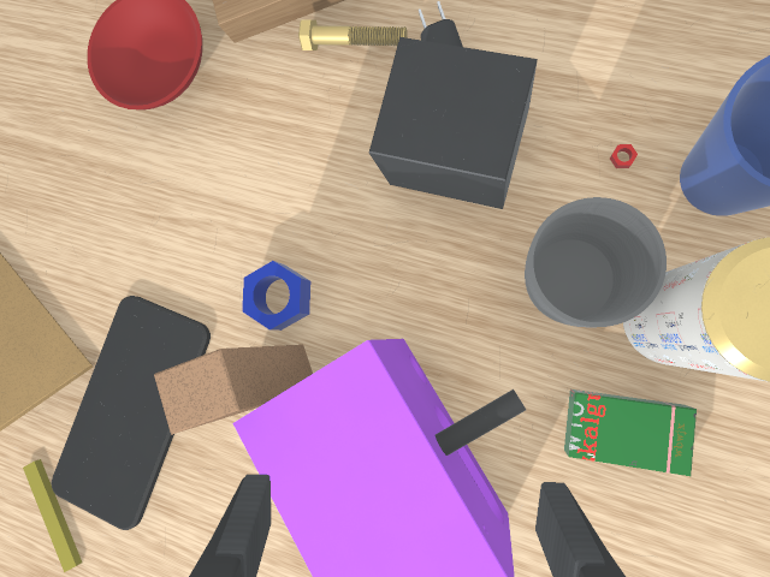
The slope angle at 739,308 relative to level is 0 deg.
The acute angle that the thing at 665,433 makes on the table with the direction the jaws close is 5 deg.
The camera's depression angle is 78 deg.
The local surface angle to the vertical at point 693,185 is 6 deg.
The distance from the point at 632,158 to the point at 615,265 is 7 cm.
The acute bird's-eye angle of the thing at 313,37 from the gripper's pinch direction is 5 deg.
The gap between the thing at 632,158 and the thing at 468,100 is 5 cm.
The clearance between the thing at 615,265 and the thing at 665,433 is 4 cm.
